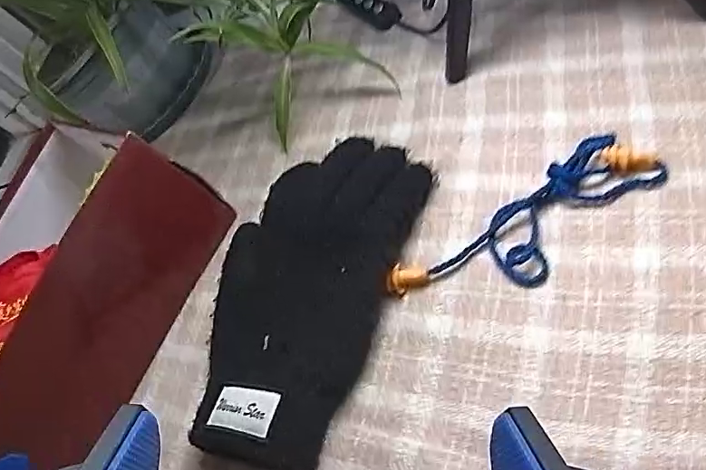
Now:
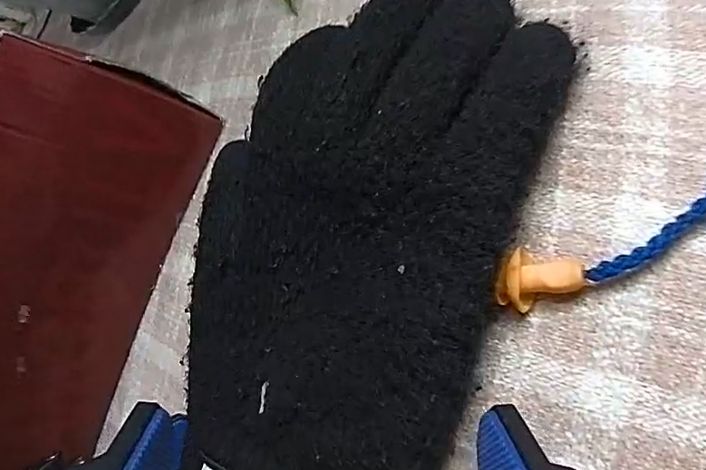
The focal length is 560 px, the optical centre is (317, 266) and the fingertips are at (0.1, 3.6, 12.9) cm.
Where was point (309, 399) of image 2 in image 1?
[290, 341]
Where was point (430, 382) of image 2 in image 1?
[355, 329]
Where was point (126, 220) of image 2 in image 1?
[171, 264]
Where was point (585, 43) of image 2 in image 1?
[437, 173]
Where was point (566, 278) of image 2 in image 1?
[420, 275]
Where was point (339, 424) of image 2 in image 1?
[305, 353]
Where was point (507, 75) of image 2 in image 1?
[398, 187]
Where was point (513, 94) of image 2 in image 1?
[400, 195]
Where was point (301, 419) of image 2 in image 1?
[286, 352]
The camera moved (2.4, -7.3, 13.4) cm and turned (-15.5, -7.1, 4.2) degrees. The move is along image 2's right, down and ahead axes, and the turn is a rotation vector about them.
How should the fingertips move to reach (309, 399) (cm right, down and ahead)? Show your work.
In image 1: (290, 341)
Lens distortion: small
Corrected for the turn = (290, 341) rotated by (15.5, 7.1, -4.2) degrees = (360, 188)
Parallax in y = 188 - 399 = -211 px
Pixels from centre = 188 - 266 = -78 px
Depth = (focal length * move down - pixels from centre * move ahead) / parallax = (560 * (-7.3) - (-78) * 13.4) / (-211) = (-4088 - (-1045.2)) / (-211) = -3042.8 / (-211) = 14.4 cm
Right of the camera = (x - centre x) * depth / focal length = (309 - 317) * 14.4 / 560 = -0.2 cm
Down from the camera = (y - centre y) * depth / focal length = (399 - 266) * 14.4 / 560 = 3.4 cm
Offset = (right, down, depth) - fingertips = (-0.2, 3.4, 14.4) - (0.1, 3.6, 12.9) = (-0.3, -0.2, 1.5) cm
Would closing now pinch that exact spot? maybe
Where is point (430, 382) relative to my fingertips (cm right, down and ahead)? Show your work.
In image 1: (355, 329)
Lens distortion: small
Corrected for the turn = (355, 329) rotated by (15.5, 7.1, -4.2) degrees = (426, 171)
Parallax in y = 171 - 382 = -211 px
Pixels from centre = 171 - 266 = -95 px
Depth = (focal length * move down - pixels from centre * move ahead) / parallax = (560 * (-7.3) - (-95) * 13.4) / (-211) = (-4088 - (-1273)) / (-211) = -2815 / (-211) = 13.3 cm
Right of the camera ~ 2.8 cm
Down from the camera ~ 2.9 cm
Offset = (right, down, depth) - fingertips = (2.8, 2.9, 13.3) - (0.1, 3.6, 12.9) = (2.7, -0.7, 0.4) cm
Would closing now pinch that exact spot? maybe
